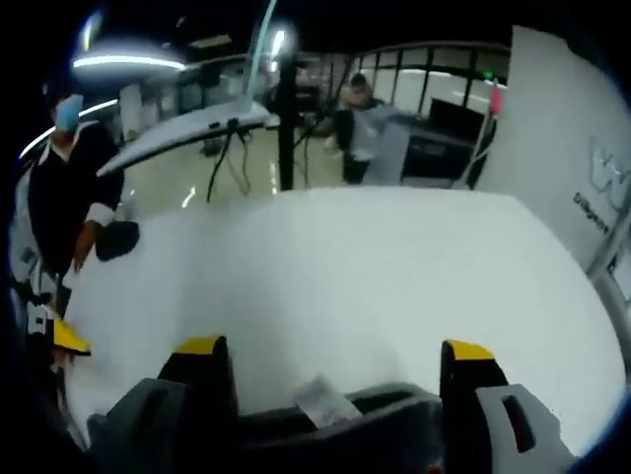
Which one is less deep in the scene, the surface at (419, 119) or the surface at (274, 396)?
surface at (274, 396)
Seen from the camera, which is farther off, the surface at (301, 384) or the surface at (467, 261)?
surface at (467, 261)
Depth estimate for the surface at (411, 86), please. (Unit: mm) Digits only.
3003
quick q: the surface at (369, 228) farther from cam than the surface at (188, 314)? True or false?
true
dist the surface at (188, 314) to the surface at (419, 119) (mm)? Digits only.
2326
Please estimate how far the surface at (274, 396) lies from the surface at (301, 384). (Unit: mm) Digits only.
22
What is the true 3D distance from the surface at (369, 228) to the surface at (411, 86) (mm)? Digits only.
4447
